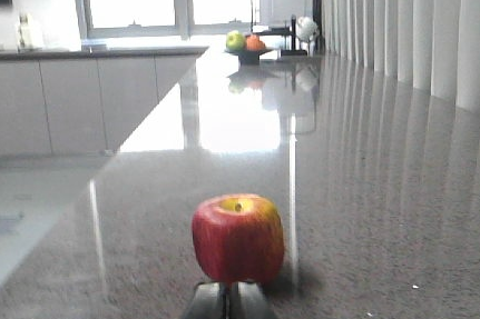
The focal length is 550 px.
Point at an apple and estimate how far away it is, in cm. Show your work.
Location: (237, 235)
Opposite edges: (193, 238), (283, 238)
Apparent size = 283 - 193 = 90 px
True size ≈ 6.8 cm
Depth = focal length * true size / apparent size = 550 * 6.8 / 90 = 41.6 cm
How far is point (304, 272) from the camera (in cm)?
44.6
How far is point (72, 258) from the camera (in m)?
0.50
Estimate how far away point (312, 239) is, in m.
0.51
